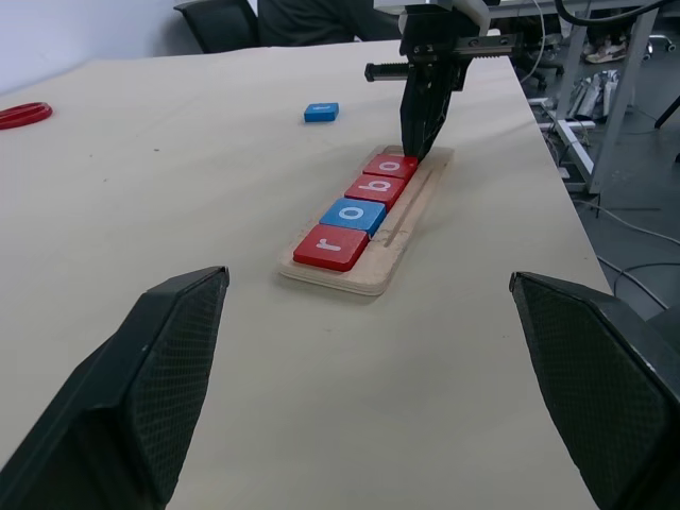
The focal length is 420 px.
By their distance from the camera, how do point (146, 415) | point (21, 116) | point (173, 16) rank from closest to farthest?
point (146, 415)
point (21, 116)
point (173, 16)

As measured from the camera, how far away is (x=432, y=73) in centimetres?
28.4

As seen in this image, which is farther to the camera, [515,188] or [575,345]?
[515,188]

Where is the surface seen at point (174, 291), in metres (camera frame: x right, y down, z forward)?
(-0.030, 0.006, 0.075)

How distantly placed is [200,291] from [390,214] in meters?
0.20

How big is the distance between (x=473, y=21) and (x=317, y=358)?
0.24 meters

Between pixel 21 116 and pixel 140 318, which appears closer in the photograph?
pixel 140 318

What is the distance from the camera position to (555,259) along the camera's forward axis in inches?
9.09

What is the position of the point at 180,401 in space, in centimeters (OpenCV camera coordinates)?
(-2.7, 2.5, 7.2)

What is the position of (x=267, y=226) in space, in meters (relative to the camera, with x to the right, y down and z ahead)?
(-0.049, -0.021, 0.283)

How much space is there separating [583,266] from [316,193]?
0.596ft

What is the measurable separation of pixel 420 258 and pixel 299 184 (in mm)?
130

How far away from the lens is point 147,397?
6.1 centimetres

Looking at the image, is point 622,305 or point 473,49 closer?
point 622,305

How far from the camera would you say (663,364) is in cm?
6.1

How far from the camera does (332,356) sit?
19.6 cm

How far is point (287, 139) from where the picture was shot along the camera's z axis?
409mm

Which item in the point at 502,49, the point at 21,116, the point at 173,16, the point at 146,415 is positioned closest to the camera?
the point at 146,415

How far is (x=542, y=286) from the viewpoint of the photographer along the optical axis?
90 mm

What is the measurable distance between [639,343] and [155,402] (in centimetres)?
7.5

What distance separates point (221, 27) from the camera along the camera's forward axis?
91.7cm

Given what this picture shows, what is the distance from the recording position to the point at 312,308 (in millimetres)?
222

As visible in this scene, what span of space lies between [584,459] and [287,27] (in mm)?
1011
